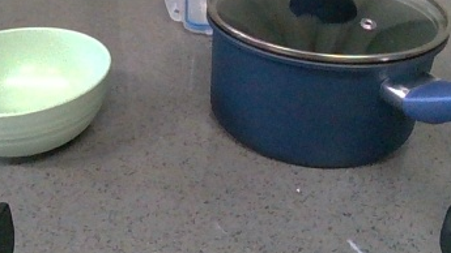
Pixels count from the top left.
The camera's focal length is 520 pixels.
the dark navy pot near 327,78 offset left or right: Right: 8.3 centimeters
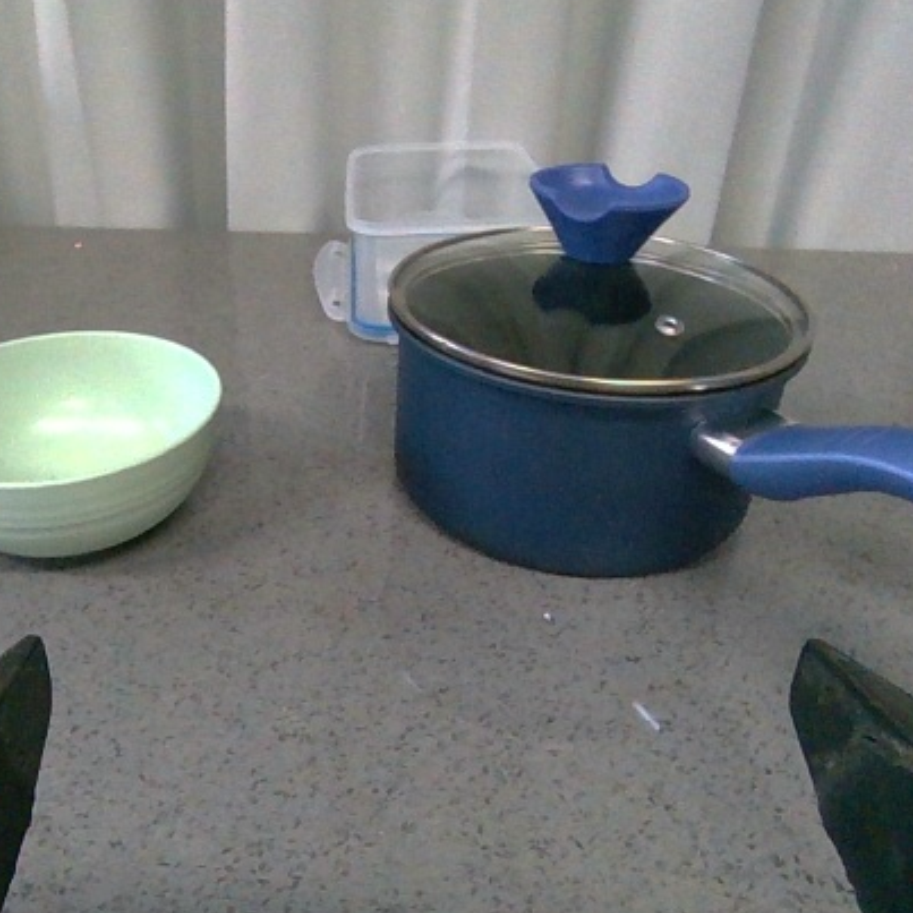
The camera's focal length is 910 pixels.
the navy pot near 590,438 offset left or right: Right: 8.2 centimeters
